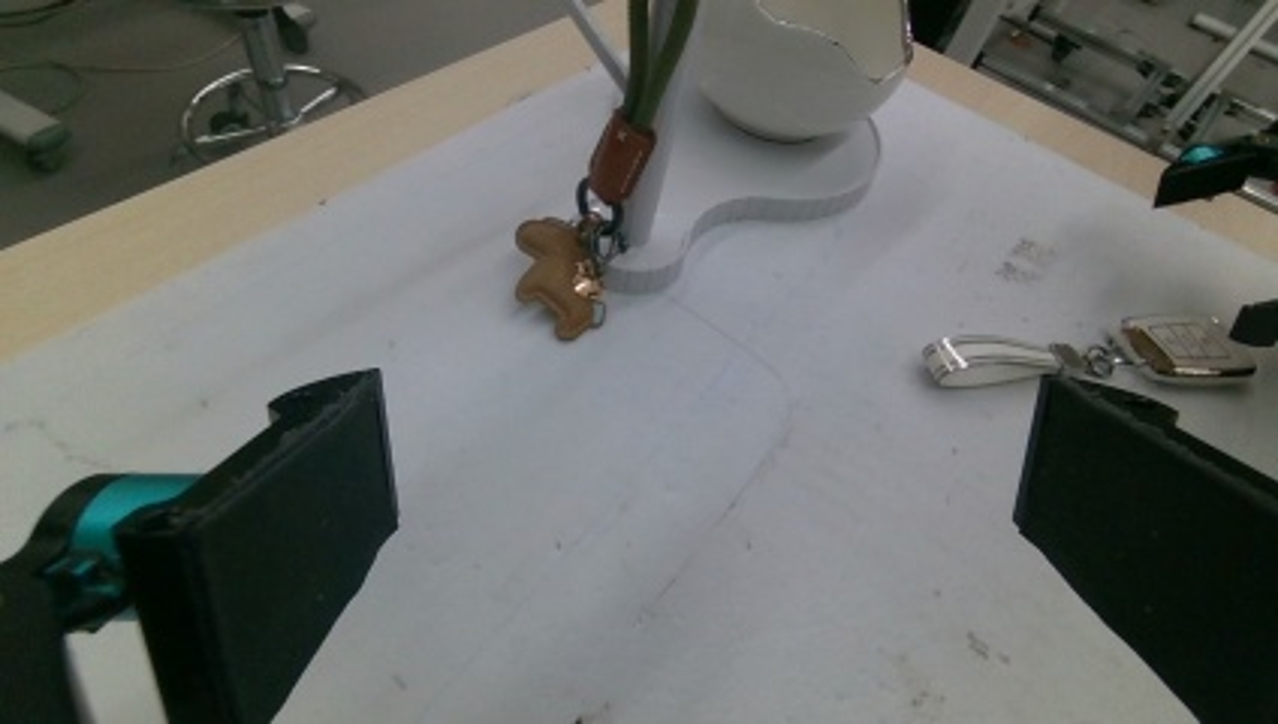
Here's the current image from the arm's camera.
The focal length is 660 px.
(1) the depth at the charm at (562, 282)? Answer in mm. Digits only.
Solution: 292
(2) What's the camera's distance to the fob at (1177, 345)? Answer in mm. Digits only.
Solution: 333
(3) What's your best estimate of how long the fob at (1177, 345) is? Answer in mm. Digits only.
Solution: 67
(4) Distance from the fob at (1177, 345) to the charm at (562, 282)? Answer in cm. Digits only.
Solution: 31.4
